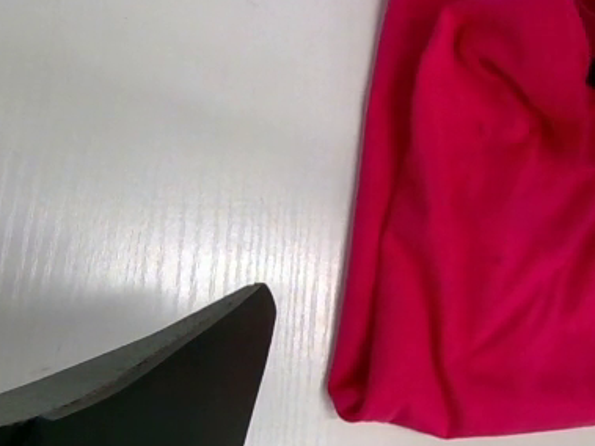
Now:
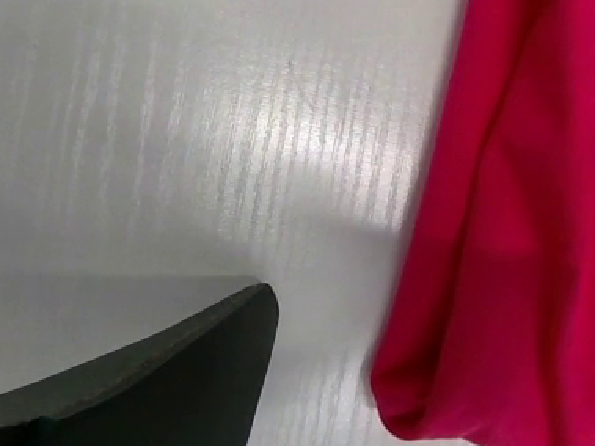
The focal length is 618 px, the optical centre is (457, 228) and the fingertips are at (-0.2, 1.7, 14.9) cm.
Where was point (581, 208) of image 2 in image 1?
[445, 263]
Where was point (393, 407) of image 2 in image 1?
[343, 401]
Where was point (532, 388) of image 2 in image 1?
[432, 383]
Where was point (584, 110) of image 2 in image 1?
[439, 206]
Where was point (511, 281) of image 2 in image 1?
[409, 313]
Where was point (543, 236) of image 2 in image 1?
[425, 283]
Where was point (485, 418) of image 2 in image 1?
[404, 405]
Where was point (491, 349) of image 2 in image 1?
[401, 357]
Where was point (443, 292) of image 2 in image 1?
[368, 326]
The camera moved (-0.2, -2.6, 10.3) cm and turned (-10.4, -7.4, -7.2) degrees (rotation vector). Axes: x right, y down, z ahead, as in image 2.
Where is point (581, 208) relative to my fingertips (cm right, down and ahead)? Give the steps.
Match in image 1: (445, 263)
Lens distortion: small
Without the rotation = (445, 263) rotated by (10.4, 7.4, 7.2) degrees = (528, 154)
Shift in y = 154 - 208 = -54 px
Pixels from centre = 154 - 228 = -74 px
Depth = (focal length × move down - pixels from centre × move ahead) / shift = (618 × (-2.6) - (-74) × 10.3) / (-54) = (-1606.8 - (-762.2)) / (-54) = -844.6 / (-54) = 15.6 cm
Right of the camera = (x - centre x) × depth / focal length = (581 - 457) × 15.6 / 618 = 3.1 cm
Down from the camera = (y - centre y) × depth / focal length = (208 - 228) × 15.6 / 618 = -0.5 cm
From the fingertips = (right, down, depth) - fingertips = (3.1, -0.5, 15.6) - (-0.2, 1.7, 14.9) = (3.3, -2.2, 0.7) cm
Would the fingertips close on that exact spot? no
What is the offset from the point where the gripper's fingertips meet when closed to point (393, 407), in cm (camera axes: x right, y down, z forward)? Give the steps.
Match in image 1: (343, 401)
Lens distortion: small
Without the rotation = (343, 401) rotated by (10.4, 7.4, 7.2) degrees = (413, 273)
Shift in y = 273 - 407 = -134 px
Pixels from centre = 273 - 228 = 45 px
Depth = (focal length × move down - pixels from centre × move ahead) / shift = (618 × (-2.6) - 45 × 10.3) / (-134) = (-1606.8 - 463.5) / (-134) = -2070.3 / (-134) = 15.5 cm
Right of the camera = (x - centre x) × depth / focal length = (393 - 457) × 15.5 / 618 = -1.6 cm
Down from the camera = (y - centre y) × depth / focal length = (407 - 228) × 15.5 / 618 = 4.5 cm
From the fingertips = (right, down, depth) - fingertips = (-1.6, 4.5, 15.5) - (-0.2, 1.7, 14.9) = (-1.4, 2.8, 0.6) cm
Would the fingertips close on that exact spot? no
